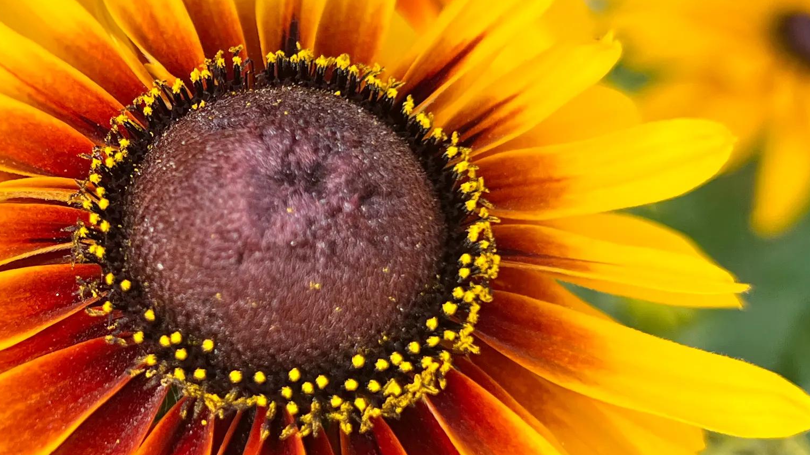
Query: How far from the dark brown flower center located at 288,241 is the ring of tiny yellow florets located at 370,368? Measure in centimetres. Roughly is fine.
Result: 1 centimeter
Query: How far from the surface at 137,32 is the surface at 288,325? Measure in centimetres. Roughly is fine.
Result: 2 centimeters
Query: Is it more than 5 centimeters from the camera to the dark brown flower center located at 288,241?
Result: Yes
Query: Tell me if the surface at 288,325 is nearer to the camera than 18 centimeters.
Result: Yes
